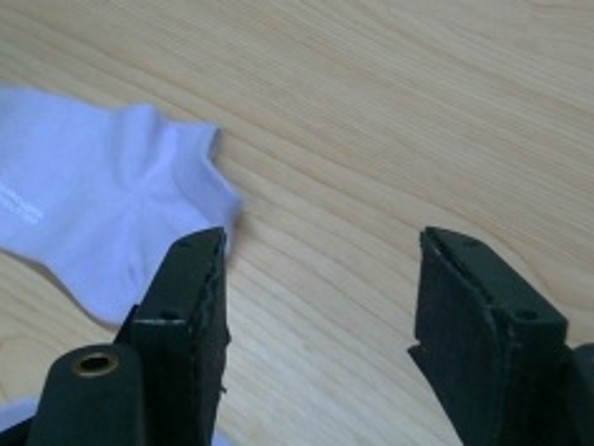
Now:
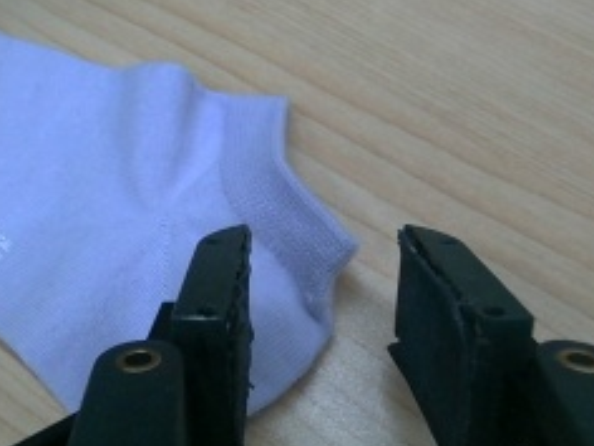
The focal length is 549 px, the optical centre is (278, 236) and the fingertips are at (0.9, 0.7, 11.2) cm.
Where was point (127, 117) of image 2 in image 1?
[117, 137]
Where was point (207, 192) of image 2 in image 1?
[163, 179]
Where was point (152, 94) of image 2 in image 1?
[133, 123]
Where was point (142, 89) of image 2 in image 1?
[126, 120]
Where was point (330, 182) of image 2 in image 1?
[242, 174]
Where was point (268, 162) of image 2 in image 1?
[199, 159]
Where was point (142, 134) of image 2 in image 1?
[126, 147]
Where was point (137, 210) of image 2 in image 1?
[121, 191]
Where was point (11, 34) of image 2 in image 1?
[46, 90]
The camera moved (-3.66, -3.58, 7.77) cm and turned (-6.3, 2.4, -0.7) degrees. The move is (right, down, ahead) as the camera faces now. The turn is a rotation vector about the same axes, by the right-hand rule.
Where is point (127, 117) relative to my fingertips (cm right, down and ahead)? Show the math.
Same point in image 1: (117, 137)
Lens distortion: small
With the camera's turn undone = (117, 137) rotated by (6.3, -2.4, 0.7) degrees = (89, 69)
Disparity in y = 69 - 117 = -48 px
Pixels from centre = 69 - 236 = -167 px
Depth = (focal length * move down - pixels from centre * move ahead) / disparity = (549 * (-3.58) - (-167) * 7.77) / (-48) = (-1965.42 - (-1297.59)) / (-48) = -667.83 / (-48) = 13.9 cm
Right of the camera = (x - centre x) * depth / focal length = (127 - 278) * 13.9 / 549 = -3.8 cm
Down from the camera = (y - centre y) * depth / focal length = (117 - 236) * 13.9 / 549 = -3.0 cm
From the fingertips = (right, down, depth) - fingertips = (-3.8, -3.0, 13.9) - (0.9, 0.7, 11.2) = (-4.7, -3.7, 2.7) cm
Between the fingers? no
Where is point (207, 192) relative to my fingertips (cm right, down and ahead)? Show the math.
Same point in image 1: (163, 179)
Lens distortion: small
With the camera's turn undone = (163, 179) rotated by (6.3, -2.4, 0.7) degrees = (138, 115)
Disparity in y = 115 - 192 = -77 px
Pixels from centre = 115 - 236 = -121 px
Depth = (focal length * move down - pixels from centre * move ahead) / disparity = (549 * (-3.58) - (-121) * 7.77) / (-77) = (-1965.42 - (-940.17)) / (-77) = -1025.25 / (-77) = 13.3 cm
Right of the camera = (x - centre x) * depth / focal length = (207 - 278) * 13.3 / 549 = -1.7 cm
Down from the camera = (y - centre y) * depth / focal length = (192 - 236) * 13.3 / 549 = -1.1 cm
From the fingertips = (right, down, depth) - fingertips = (-1.7, -1.1, 13.3) - (0.9, 0.7, 11.2) = (-2.6, -1.8, 2.1) cm
Between the fingers? no
